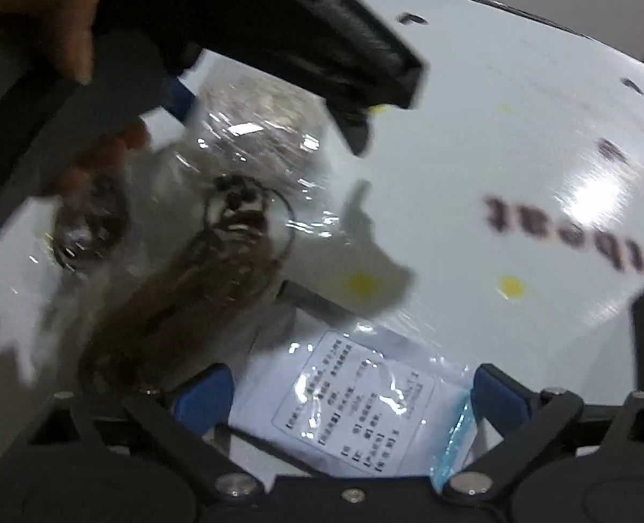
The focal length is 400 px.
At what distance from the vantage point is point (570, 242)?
0.652ft

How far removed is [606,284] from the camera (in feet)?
0.604

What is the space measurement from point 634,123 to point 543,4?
802 millimetres

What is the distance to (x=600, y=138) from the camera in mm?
253

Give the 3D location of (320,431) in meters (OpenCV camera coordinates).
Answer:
(-0.001, 0.064, 0.141)

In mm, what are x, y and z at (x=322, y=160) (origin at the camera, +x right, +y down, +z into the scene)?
(0, -58, 227)

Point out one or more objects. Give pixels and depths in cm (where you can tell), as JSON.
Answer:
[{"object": "brown cord coil", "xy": [197, 294]}, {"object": "labelled packet", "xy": [363, 407], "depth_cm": 14.9}]

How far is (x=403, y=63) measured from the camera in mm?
116

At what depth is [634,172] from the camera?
235 mm

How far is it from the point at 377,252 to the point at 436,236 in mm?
33

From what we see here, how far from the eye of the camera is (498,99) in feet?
0.879

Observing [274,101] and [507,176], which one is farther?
[274,101]

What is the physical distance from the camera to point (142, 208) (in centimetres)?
20.6

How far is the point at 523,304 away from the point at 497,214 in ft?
0.184

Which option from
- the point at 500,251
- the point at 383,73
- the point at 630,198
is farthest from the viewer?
the point at 630,198

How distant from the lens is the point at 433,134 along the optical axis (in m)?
0.242

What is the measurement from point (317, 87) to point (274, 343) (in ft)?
0.342

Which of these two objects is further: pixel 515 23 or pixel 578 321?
pixel 515 23
